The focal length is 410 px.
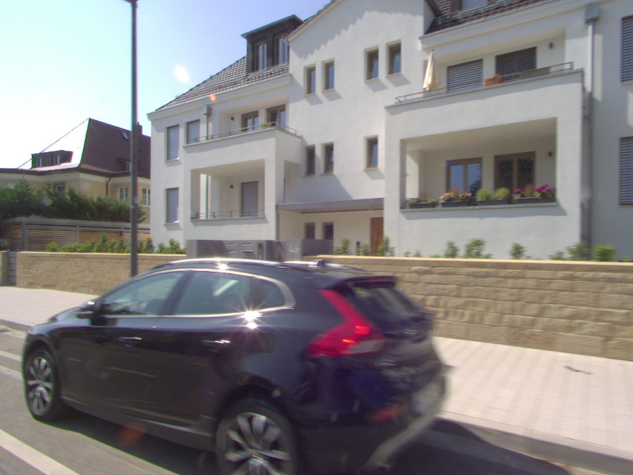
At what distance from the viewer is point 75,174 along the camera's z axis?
3189 cm

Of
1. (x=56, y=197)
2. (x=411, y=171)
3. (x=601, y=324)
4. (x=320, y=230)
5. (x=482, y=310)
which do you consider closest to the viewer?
(x=601, y=324)

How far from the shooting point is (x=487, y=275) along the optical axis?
247 inches

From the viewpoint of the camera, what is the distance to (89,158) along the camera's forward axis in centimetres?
3307

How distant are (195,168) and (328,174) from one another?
590cm

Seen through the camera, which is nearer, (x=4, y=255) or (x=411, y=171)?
(x=411, y=171)

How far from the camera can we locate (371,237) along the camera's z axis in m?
14.2

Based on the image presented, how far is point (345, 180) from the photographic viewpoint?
48.2 feet

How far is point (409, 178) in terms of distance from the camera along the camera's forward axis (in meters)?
13.3

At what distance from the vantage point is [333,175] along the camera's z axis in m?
15.0

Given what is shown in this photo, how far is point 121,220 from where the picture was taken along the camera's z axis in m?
23.8

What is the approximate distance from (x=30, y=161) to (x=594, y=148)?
134 feet

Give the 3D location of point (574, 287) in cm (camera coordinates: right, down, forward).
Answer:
(366, 68, 559)

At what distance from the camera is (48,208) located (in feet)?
67.6

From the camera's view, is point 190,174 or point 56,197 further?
point 56,197

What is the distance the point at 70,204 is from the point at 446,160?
60.4ft

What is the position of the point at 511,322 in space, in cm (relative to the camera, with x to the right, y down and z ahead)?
(297, 124, 604)

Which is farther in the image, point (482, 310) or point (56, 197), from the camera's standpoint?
point (56, 197)

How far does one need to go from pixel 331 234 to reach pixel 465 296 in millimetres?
11610

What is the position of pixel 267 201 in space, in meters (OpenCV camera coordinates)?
(-1.74, -1.25, 14.86)

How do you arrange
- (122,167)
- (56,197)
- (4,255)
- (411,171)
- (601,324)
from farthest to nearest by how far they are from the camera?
1. (122,167)
2. (56,197)
3. (4,255)
4. (411,171)
5. (601,324)

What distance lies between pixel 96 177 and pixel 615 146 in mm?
33407

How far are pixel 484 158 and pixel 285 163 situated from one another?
700 cm
